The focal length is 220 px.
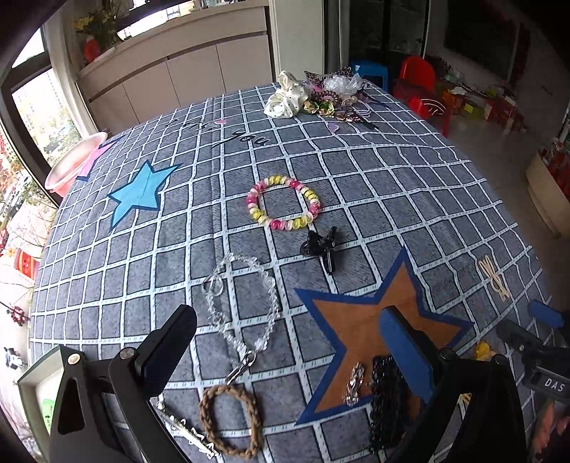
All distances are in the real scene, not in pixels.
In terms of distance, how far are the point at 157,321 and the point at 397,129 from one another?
0.420 meters

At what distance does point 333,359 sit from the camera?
0.459 ft

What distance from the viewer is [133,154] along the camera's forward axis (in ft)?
1.008

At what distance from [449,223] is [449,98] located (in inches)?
83.90

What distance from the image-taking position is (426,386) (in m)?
0.052

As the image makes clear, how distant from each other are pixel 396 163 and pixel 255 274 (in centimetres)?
22.0

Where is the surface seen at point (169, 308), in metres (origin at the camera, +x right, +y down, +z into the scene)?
(-0.102, 0.056, 0.165)

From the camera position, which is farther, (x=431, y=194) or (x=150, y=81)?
(x=150, y=81)

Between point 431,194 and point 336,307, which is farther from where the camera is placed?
point 431,194

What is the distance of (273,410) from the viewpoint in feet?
0.400

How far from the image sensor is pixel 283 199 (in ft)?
0.721

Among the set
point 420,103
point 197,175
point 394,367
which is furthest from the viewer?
point 420,103

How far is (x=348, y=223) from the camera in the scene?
0.200m

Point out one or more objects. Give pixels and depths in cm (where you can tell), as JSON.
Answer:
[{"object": "clear bead chain", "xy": [246, 296]}, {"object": "pink-and-yellow coil bracelet", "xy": [283, 202]}, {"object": "braided brown band", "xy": [232, 420]}, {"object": "small silver clip", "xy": [355, 385], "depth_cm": 12.7}, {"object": "checked cloth", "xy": [374, 171], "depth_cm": 23.7}, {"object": "brown star", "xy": [360, 321], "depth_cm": 15.3}]

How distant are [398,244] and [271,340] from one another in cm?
13.9

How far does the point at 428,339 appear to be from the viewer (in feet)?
0.230

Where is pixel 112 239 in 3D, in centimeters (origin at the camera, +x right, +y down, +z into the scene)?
(-21.5, -0.5, 20.7)

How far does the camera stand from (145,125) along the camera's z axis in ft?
1.243
